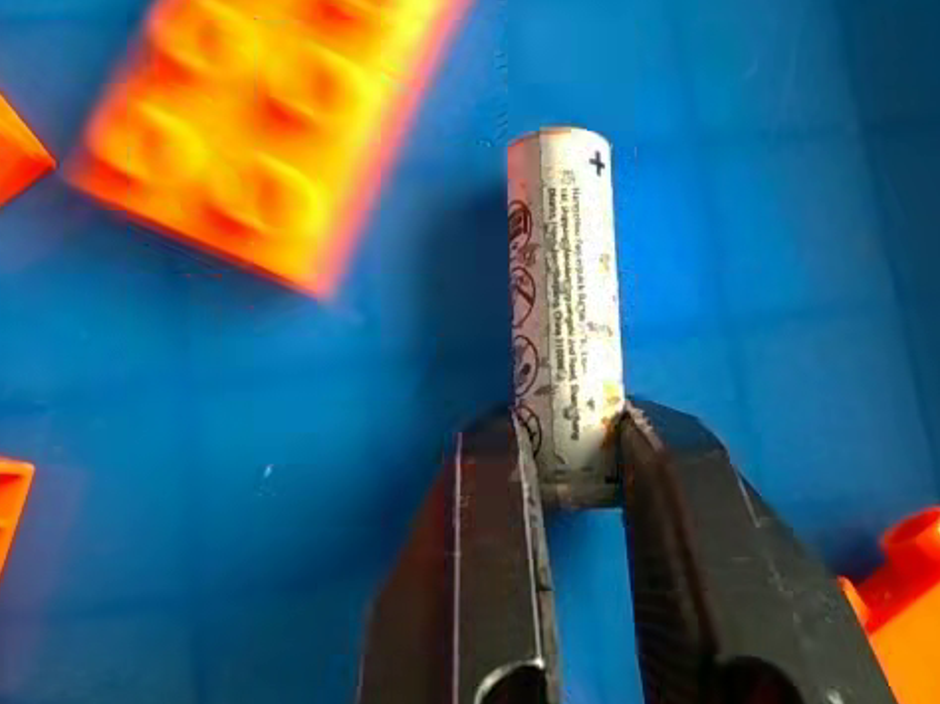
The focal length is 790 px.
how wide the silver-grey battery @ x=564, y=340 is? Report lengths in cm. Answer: 1.3 cm
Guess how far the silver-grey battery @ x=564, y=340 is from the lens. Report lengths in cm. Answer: 9.4 cm
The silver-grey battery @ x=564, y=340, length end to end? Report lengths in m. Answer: 0.046 m
